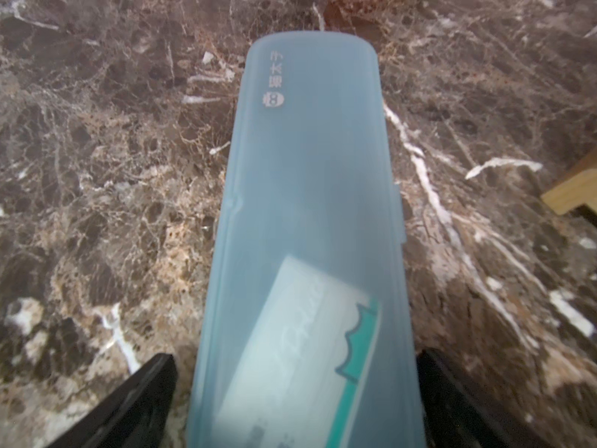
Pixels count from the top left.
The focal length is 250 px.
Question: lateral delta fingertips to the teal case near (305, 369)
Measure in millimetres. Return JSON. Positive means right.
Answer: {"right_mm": 4}

